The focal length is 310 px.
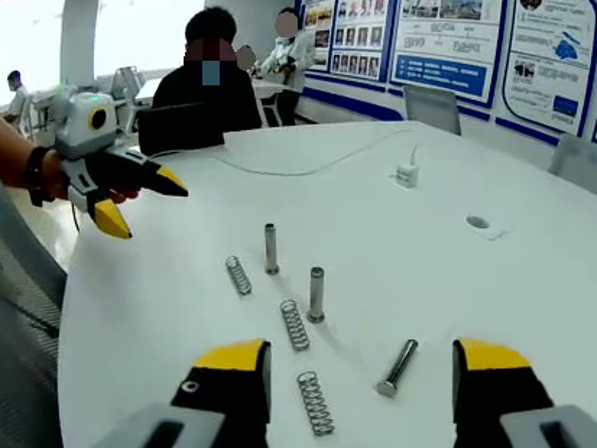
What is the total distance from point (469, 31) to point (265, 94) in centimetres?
172.3

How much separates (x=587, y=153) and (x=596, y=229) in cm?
39.2

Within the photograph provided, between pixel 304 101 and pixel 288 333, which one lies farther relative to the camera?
pixel 304 101

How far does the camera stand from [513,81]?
1.588 m

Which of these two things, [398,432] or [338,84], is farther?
[338,84]

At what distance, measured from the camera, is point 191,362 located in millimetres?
233

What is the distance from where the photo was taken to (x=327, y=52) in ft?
11.884

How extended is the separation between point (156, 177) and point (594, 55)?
2.243 meters

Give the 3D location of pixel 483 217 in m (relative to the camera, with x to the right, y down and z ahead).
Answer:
(0.316, -0.007, 0.457)

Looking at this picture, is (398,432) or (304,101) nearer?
(398,432)

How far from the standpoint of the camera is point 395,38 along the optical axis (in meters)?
2.502

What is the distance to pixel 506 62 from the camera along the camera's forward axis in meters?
1.589

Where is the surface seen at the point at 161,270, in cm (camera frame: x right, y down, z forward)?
(-16.5, 5.7, 33.4)

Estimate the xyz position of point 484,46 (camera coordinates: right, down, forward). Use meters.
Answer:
(1.355, -1.351, 1.701)

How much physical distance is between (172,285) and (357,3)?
12.232 feet

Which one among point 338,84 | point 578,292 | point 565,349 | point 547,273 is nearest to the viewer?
point 565,349

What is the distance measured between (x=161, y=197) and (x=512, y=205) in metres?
0.665

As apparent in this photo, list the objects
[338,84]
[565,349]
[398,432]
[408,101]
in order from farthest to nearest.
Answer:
[338,84] > [408,101] > [565,349] > [398,432]

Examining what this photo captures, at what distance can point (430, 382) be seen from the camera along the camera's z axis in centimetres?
21.0

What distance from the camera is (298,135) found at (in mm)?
862

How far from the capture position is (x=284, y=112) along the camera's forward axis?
2475 mm

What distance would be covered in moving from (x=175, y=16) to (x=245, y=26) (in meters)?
1.162

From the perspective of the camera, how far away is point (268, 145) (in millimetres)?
769
